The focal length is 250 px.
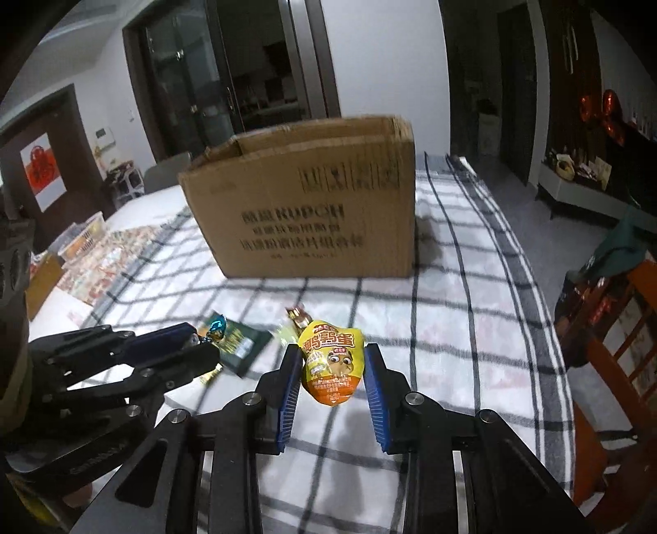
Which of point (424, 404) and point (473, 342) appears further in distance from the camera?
point (473, 342)

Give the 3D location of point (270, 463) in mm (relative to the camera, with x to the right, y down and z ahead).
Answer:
(-47, 138, 153)

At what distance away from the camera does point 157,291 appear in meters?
0.33

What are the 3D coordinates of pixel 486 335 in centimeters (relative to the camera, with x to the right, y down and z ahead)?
(14.4, 4.9, 20.2)

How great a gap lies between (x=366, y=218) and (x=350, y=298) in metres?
0.09

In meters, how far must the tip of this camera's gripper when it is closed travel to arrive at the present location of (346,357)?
0.02

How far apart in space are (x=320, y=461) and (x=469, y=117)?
12.073ft

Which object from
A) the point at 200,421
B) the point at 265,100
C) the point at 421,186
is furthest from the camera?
the point at 265,100

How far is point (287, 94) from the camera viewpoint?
115.90 inches

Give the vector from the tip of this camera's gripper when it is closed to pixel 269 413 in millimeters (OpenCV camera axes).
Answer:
(-22, 6, -55)

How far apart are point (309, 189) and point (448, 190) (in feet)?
1.07

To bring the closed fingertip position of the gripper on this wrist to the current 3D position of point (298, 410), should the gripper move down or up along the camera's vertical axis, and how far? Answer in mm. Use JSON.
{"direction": "down", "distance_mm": 66}

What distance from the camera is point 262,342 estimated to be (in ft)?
0.76

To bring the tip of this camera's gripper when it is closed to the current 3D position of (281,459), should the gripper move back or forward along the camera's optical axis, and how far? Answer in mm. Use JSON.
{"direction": "forward", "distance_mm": 27}

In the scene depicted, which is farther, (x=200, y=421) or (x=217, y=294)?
(x=217, y=294)

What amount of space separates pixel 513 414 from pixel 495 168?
3.13 meters

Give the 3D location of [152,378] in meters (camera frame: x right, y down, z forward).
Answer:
(-0.085, 0.045, 0.091)

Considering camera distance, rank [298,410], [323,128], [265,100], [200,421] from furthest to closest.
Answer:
[265,100] → [323,128] → [298,410] → [200,421]

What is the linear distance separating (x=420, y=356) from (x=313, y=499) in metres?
0.15

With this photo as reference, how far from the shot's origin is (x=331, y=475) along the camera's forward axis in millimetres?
144

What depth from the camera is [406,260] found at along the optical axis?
250mm

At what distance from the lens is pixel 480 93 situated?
7.207 ft

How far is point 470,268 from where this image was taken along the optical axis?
0.27 metres

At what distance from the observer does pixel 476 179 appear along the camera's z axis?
0.43 m

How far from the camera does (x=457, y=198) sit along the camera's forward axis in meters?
0.39

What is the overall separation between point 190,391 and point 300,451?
12.6cm

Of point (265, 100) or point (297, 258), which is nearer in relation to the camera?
point (297, 258)
